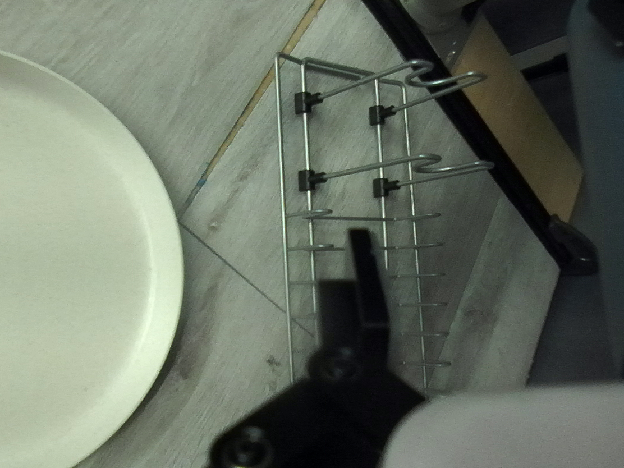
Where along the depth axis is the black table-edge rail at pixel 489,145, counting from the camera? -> Its depth is about 69.5cm.
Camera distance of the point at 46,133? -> The camera is 38.3cm from the point at 46,133.
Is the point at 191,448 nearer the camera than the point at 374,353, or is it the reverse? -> Looks like the point at 374,353.
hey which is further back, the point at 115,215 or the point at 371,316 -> The point at 115,215 is deeper.
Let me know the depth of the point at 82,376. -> I'd say 37.9cm.
